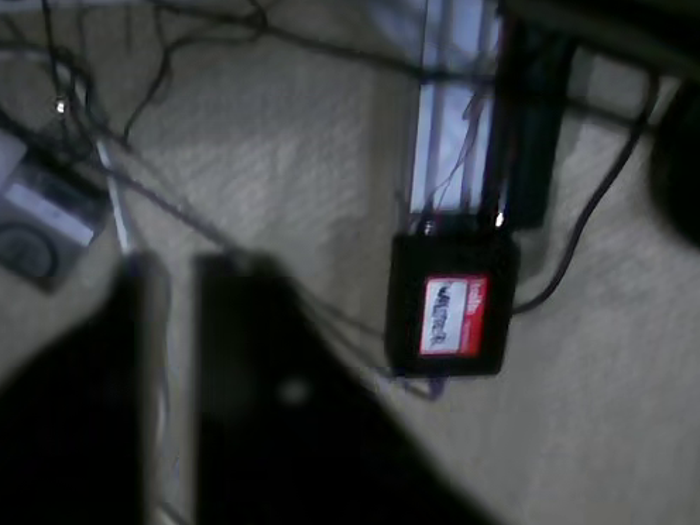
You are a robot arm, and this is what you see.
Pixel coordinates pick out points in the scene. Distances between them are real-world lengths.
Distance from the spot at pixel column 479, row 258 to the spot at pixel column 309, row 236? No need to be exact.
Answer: 17 cm
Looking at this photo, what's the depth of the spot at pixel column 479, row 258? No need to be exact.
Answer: 60 cm
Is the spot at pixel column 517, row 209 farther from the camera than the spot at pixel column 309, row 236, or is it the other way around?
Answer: The spot at pixel column 309, row 236
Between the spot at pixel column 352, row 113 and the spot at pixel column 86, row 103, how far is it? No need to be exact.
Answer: 22 cm
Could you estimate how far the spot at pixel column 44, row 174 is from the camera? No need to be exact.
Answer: 63 cm
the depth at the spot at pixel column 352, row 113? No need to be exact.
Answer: 67 cm
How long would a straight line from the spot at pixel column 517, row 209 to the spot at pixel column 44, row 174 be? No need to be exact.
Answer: 38 cm
